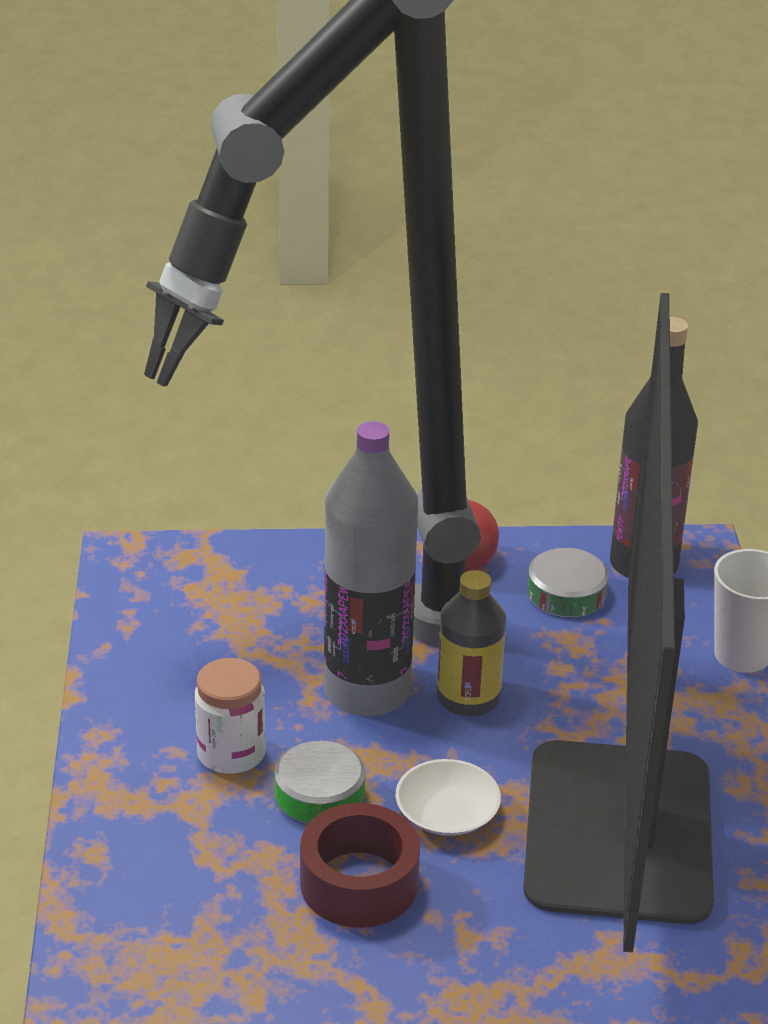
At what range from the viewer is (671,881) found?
5.955 ft

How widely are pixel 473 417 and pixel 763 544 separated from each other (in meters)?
0.682

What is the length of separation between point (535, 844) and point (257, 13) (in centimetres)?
442.9

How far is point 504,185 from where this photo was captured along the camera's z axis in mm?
5019

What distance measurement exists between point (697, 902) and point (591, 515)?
2.125 metres

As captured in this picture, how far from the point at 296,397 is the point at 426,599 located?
2.163 meters

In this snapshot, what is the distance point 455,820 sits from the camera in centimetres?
188.0

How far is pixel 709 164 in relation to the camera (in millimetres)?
5140

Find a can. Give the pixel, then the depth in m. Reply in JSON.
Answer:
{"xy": [318, 779], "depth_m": 1.876}

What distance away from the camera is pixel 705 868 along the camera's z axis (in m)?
1.829

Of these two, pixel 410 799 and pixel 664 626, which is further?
pixel 410 799

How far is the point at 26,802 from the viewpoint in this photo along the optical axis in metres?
3.221

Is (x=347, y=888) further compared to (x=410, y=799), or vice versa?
(x=410, y=799)

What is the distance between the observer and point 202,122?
17.310ft

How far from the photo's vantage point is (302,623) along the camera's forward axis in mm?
2117

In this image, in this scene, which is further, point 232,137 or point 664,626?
point 232,137

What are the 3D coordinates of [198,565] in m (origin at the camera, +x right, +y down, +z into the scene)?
(-0.202, 0.058, 2.195)

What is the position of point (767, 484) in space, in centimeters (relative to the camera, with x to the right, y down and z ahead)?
(75.9, -5.4, 398.7)

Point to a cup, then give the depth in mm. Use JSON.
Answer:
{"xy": [742, 610], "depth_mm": 2012}
